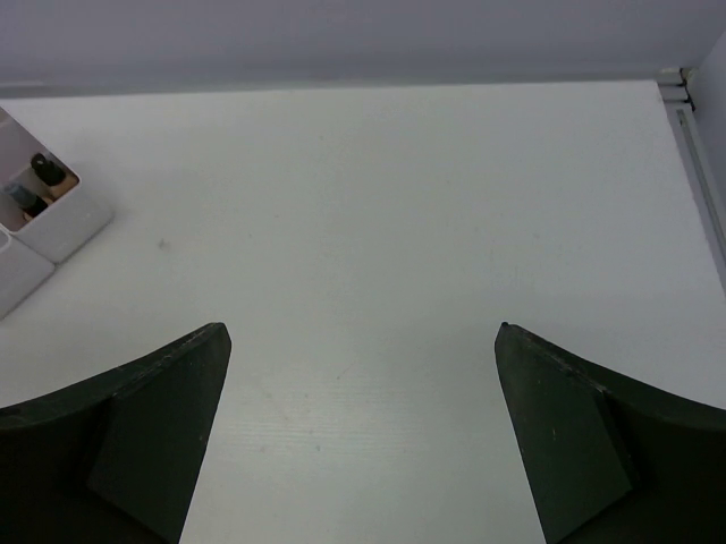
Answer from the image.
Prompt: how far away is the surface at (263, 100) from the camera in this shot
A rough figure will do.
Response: 629 mm

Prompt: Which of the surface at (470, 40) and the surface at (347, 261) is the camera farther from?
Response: the surface at (470, 40)

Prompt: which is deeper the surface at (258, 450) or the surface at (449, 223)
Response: the surface at (449, 223)

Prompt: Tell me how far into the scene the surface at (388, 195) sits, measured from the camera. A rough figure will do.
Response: 536 mm

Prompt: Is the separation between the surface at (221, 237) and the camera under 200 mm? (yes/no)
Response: no

